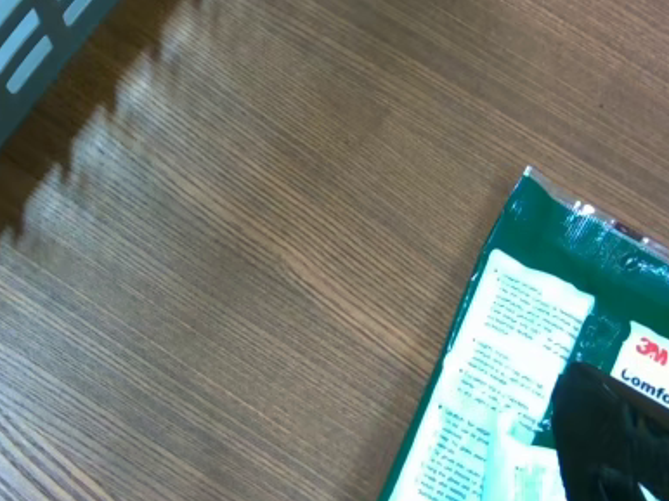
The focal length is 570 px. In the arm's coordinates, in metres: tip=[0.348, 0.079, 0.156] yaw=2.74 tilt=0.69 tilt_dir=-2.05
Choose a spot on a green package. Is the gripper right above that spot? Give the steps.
Green package: pixel (583, 293)
Going straight down, the gripper lands at: (238, 354)
Error right in the image ≈ 0.162 m
Error up in the image ≈ 0.028 m
Image right, in the arm's axes = (cos(yaw), sin(yaw)) = (cos(2.74), sin(2.74)) = (-0.920, 0.391)
Image up, in the arm's axes = (-sin(yaw), cos(yaw)) = (-0.391, -0.920)
Move = error right × image right + error up × image up = 0.162 × (-0.920, 0.391) + 0.028 × (-0.391, -0.920) = (-0.160, 0.038) m
Goal = tip + move = (0.348, 0.079) + (-0.160, 0.038) = (0.188, 0.117) m
Length of the move = √((-0.160)² + 0.038²) = 0.164 m
Lined up (within 0.02 m)? 0.164 ≥ 0.02, so no
